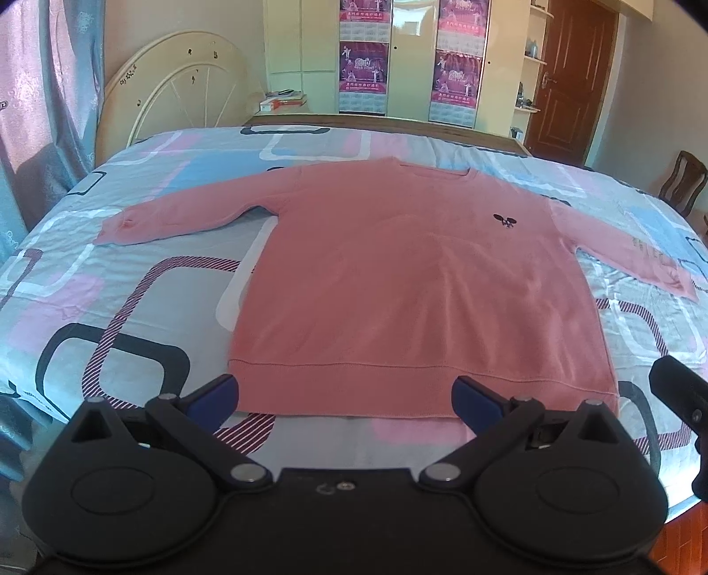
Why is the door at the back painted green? The door at the back isn't green; it's brown.
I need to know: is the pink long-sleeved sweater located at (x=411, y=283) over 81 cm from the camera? nope
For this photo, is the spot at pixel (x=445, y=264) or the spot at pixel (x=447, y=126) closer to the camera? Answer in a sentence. Of the spot at pixel (x=445, y=264) and the spot at pixel (x=447, y=126), the lower depth value goes to the spot at pixel (x=445, y=264).
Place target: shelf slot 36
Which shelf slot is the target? Slot 36
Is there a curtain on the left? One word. Yes
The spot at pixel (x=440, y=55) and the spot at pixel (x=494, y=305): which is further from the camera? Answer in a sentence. Between the spot at pixel (x=440, y=55) and the spot at pixel (x=494, y=305), the more distant from the lens is the spot at pixel (x=440, y=55).
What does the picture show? A pink long-sleeved top is spread out on a patterned bed in a bedroom, with a black gripper in the foreground.
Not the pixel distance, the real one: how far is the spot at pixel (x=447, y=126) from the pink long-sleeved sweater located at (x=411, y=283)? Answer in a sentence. The pink long-sleeved sweater located at (x=411, y=283) lies at a distance from the spot at pixel (x=447, y=126) of about 218.2 cm.
